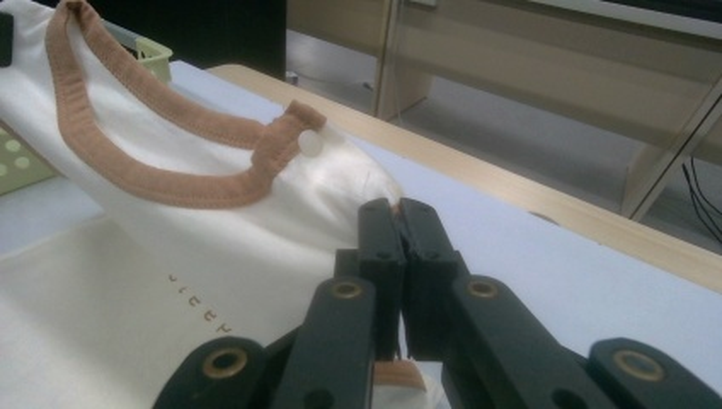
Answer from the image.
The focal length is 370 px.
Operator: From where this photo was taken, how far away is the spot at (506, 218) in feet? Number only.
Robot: 1.1
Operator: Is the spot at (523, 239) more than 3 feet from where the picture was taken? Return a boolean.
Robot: false
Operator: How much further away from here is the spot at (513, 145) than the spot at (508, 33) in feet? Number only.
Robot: 1.7
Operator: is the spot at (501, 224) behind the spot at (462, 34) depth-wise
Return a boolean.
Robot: false
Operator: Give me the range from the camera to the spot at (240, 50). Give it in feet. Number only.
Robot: 4.1
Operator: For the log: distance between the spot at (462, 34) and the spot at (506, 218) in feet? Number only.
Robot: 4.6
